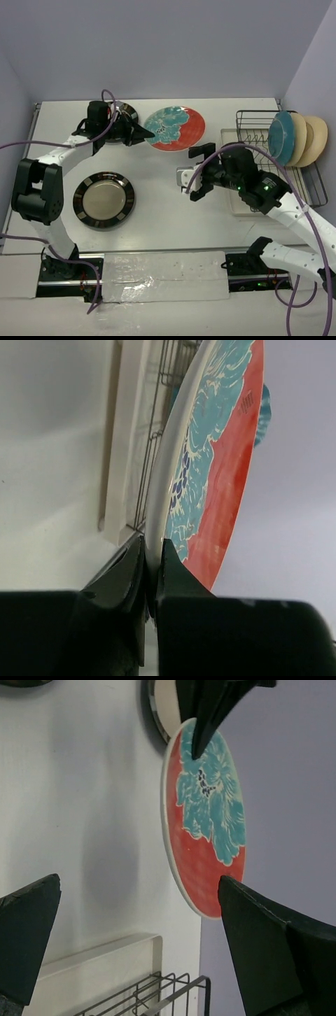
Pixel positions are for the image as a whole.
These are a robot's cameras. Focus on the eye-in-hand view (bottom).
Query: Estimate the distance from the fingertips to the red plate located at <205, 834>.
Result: Roughly 0.170m.
